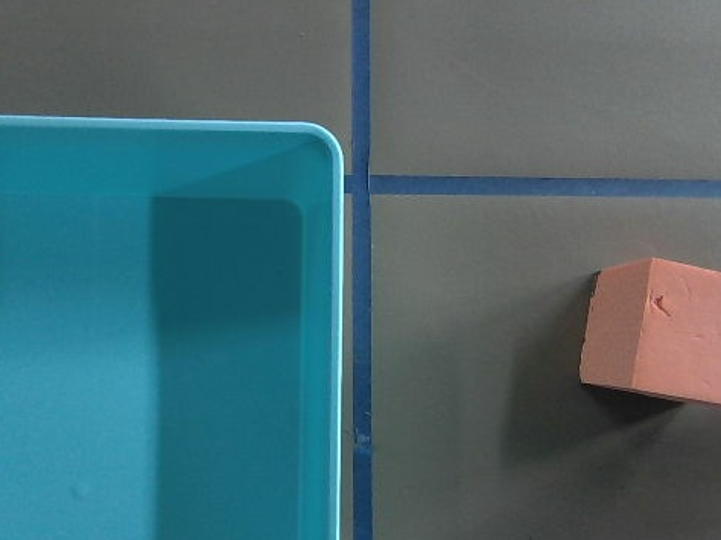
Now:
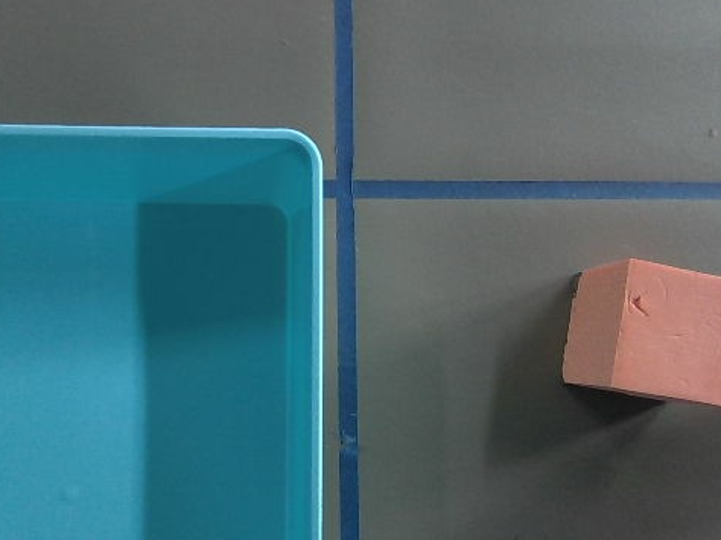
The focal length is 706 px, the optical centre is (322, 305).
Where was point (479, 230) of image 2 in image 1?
[497, 227]
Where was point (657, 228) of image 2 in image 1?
[678, 227]
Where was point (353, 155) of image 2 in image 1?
[369, 150]
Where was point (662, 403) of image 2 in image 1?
[681, 405]
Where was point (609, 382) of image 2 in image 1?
[629, 383]
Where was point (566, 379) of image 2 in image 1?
[584, 379]
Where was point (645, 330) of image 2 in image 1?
[667, 331]
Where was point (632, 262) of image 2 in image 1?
[653, 261]
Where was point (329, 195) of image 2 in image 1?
[347, 190]
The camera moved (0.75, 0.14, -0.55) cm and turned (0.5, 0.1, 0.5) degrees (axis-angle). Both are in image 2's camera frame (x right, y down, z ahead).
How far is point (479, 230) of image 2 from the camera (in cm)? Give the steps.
In image 1: (497, 227)
Lens distortion: small
With the camera's turn undone = (497, 227) rotated by (-0.5, -0.1, -0.5) degrees = (495, 232)
Shift in x = 495 - 479 = 16 px
Pixels from centre = 495 - 322 = 173 px
Depth = (focal length · move right - pixels from centre · move ahead) / shift = (706 · 0.75 - 173 · (-0.55)) / 16 = (529.5 - (-95.15)) / 16 = 624.65 / 16 = 39.0 cm
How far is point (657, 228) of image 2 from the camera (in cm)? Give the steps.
In image 1: (678, 227)
Lens distortion: small
With the camera's turn undone = (678, 227) rotated by (-0.5, -0.1, -0.5) degrees = (675, 230)
Shift in x = 675 - 657 = 18 px
Pixels from centre = 675 - 322 = 353 px
Depth = (focal length · move right - pixels from centre · move ahead) / shift = (706 · 0.75 - 353 · (-0.55)) / 18 = (529.5 - (-194.15)) / 18 = 723.65 / 18 = 40.2 cm
